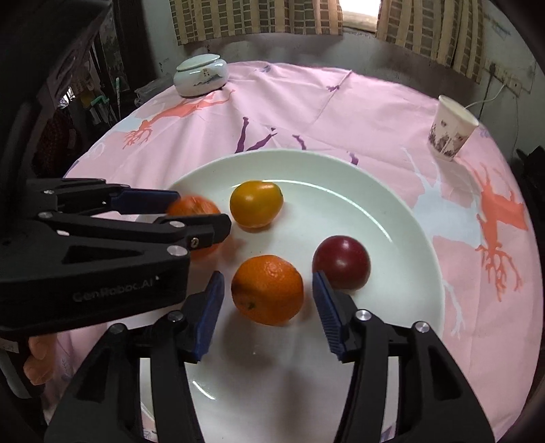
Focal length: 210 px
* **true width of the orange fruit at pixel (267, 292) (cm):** 4.3
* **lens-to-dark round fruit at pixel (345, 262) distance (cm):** 12.3
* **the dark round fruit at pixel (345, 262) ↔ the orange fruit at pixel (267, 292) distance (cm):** 5.2
